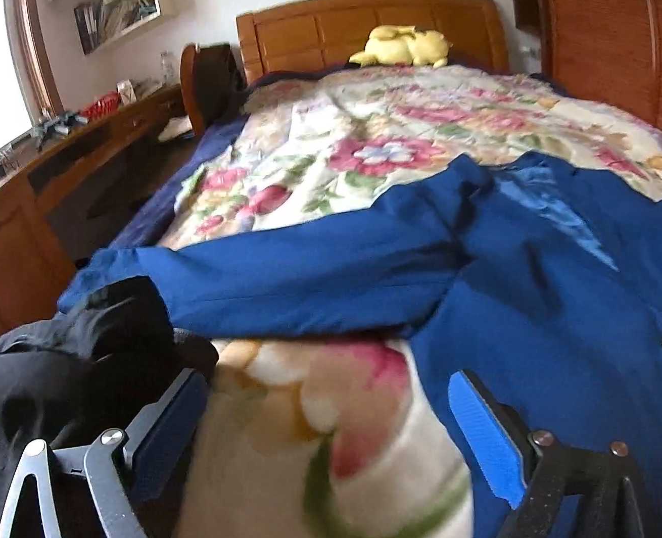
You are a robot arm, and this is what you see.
For this image, determine the depth of the spot at pixel (251, 382).
(A) 14.2 cm (B) 21.4 cm
B
From where this photo was taken, how far away is the spot at pixel (242, 38)?
(A) 220.1 cm (B) 124.1 cm (C) 69.9 cm
B
What is the distance between the camera and the spot at pixel (386, 412)?
(A) 18.1 cm (B) 27.0 cm
A
Taking depth into account, what's the distance between the spot at pixel (251, 382) and the spot at pixel (242, 38)?
(A) 286.9 cm (B) 169.5 cm
B
How far is it from the spot at pixel (238, 452) over to the spot at pixel (383, 154)?
(A) 500.8 cm (B) 48.2 cm (C) 105.2 cm (D) 229.5 cm
B
Compare the depth of the spot at pixel (399, 30) and the spot at pixel (238, 452); which is closer to the camera?
(A) the spot at pixel (238, 452) (B) the spot at pixel (399, 30)
A
